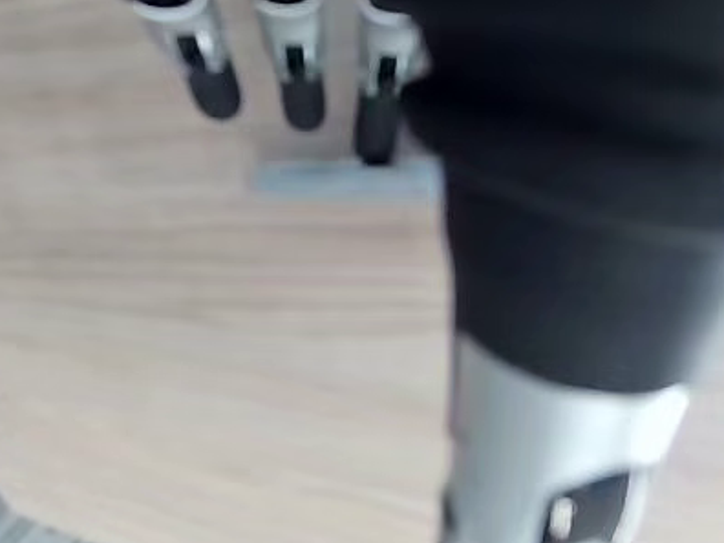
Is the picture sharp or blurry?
Blurry
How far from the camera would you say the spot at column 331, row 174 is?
26.5 cm
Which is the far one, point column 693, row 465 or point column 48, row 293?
Point column 48, row 293
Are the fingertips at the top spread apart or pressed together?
Spread apart
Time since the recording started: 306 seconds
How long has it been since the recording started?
It has been 306 seconds since the recording started.
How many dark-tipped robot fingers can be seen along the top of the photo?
Three dark-tipped fingers can be seen.
